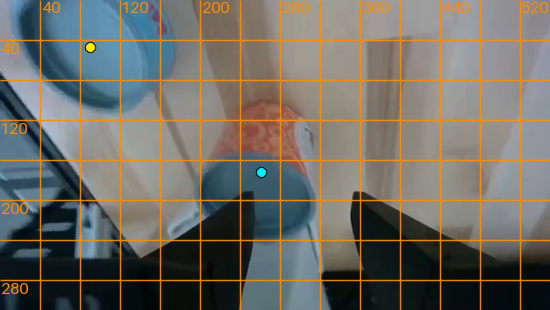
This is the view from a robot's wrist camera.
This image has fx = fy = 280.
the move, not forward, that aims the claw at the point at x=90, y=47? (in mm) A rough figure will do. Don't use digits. One hundred nine millimetres left / fifty-nine millimetres up
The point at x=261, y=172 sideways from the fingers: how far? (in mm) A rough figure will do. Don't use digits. Nineteen millimetres left
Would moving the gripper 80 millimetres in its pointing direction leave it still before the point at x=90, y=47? No
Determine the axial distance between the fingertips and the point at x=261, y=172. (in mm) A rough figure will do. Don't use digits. Thirty-four millimetres
